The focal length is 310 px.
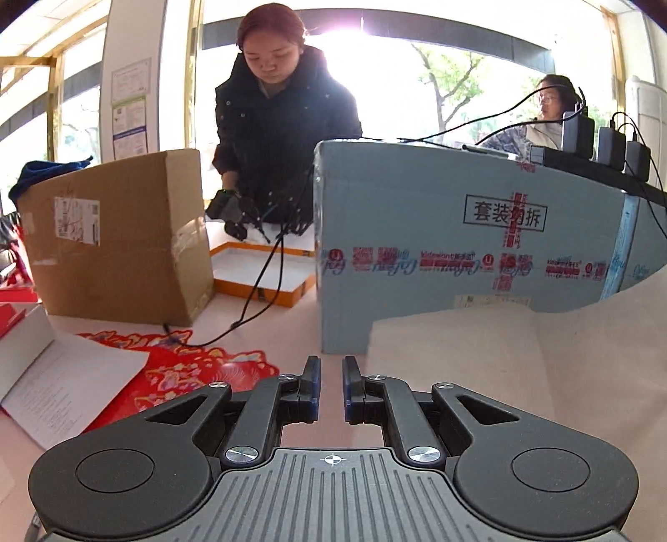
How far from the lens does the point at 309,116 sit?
0.781 m

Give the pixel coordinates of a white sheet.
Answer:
(63, 388)

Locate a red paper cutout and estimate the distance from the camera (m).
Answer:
(188, 375), 0.364 m

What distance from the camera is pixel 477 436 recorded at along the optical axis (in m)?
0.062

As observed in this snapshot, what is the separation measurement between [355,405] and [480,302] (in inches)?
14.01

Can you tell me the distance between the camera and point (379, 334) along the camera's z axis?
395mm

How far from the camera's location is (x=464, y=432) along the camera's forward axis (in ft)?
0.221

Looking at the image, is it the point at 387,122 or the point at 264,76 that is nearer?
the point at 264,76

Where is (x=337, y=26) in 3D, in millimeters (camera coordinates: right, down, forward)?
(33, -2613, 2287)

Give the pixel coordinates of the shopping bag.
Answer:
(521, 367)

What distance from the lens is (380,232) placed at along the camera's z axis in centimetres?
35.2

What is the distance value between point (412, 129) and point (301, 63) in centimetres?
256.9

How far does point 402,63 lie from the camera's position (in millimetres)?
2504

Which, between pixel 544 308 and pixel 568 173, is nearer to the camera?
pixel 568 173

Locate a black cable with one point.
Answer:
[252, 293]

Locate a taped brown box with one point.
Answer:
[117,234]

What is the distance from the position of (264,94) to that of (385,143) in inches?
25.04

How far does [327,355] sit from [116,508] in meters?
0.393

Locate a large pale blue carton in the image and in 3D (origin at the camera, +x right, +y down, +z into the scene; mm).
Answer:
[438,234], at (124, -65, 353)

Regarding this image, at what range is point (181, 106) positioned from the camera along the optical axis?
1.498 meters

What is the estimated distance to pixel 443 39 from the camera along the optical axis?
7.653 ft

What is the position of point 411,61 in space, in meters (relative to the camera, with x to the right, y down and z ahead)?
(0.792, -2.321, 2.492)

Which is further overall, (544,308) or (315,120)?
(315,120)
